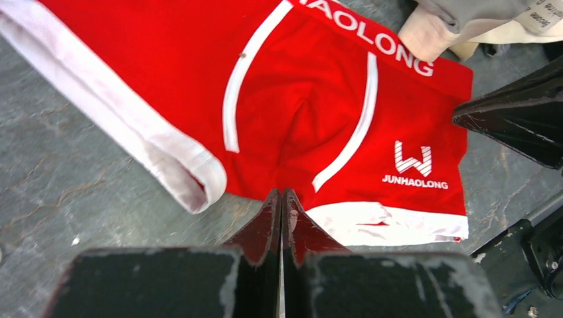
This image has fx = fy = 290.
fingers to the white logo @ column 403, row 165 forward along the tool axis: 81 mm
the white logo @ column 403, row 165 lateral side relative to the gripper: right
